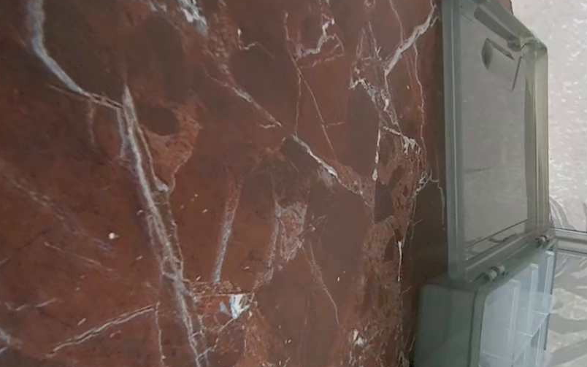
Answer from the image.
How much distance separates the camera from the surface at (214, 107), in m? 0.186
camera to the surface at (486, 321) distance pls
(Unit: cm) 33.2
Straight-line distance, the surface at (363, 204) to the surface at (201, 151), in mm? 124
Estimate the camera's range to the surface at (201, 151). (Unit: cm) 18.3
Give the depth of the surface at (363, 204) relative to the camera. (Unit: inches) 11.0
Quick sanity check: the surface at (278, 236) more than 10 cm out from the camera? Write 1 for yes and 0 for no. 1
